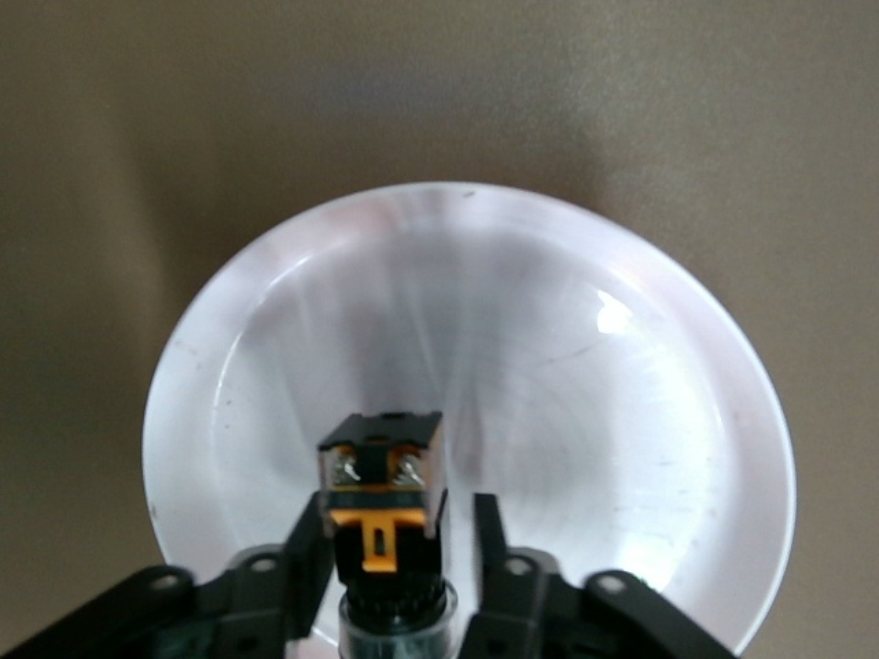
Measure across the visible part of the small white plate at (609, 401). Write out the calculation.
True size: about 17.4 cm
Edges: (163, 352), (792, 456)
Size in pixels = sqrt((792 - 163)^2 + (456 - 352)^2) = 638 px
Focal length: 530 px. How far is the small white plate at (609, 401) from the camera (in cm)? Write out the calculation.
Depth = focal length * true size / size in pixels = 530 * 17.4 / 638 = 14.5 cm
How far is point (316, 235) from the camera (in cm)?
14.3
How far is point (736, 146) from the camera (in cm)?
13.7
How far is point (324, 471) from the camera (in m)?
0.134
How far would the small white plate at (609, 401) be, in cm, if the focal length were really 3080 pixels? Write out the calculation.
Depth = focal length * true size / size in pixels = 3080 * 17.4 / 638 = 84.0 cm
